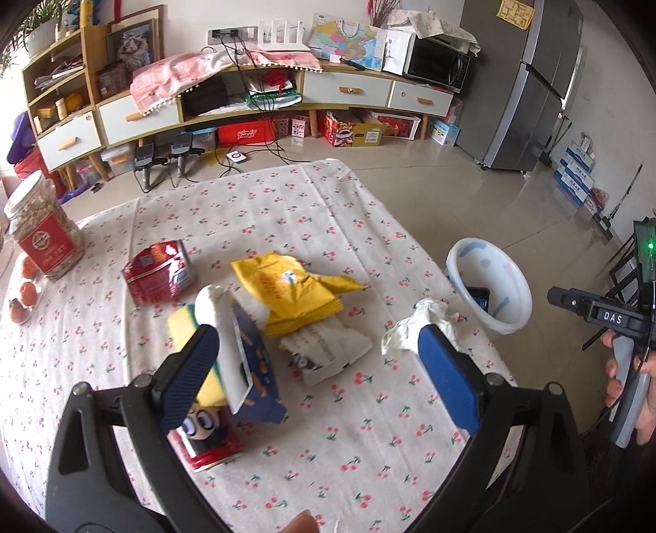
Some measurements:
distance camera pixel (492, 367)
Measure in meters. 0.236
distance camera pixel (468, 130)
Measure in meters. 1.315
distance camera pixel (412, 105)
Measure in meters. 1.162
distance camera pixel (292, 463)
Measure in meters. 0.167
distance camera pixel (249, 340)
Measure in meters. 0.187
